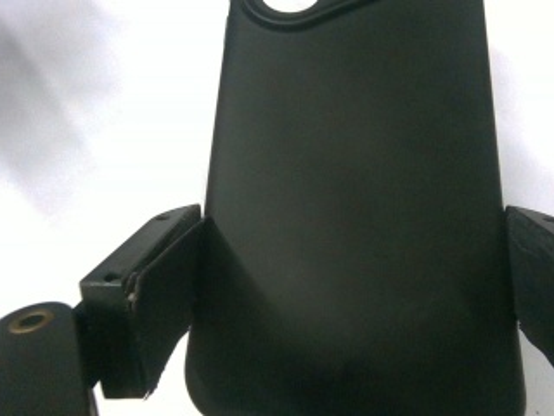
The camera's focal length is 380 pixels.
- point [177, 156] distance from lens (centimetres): 20
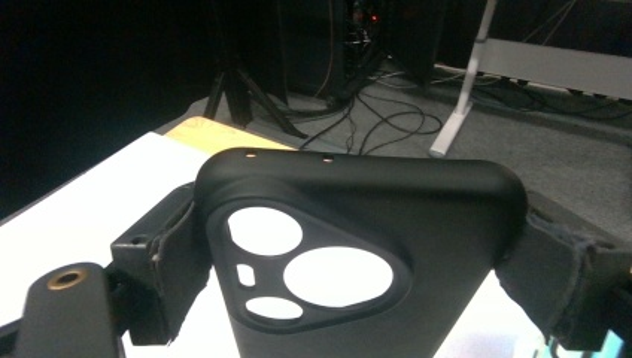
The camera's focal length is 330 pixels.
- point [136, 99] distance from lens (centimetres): 131
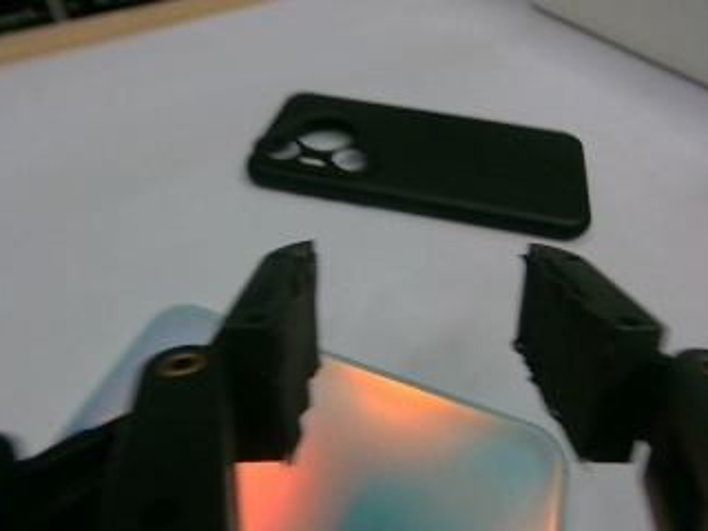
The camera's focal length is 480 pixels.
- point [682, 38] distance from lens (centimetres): 30
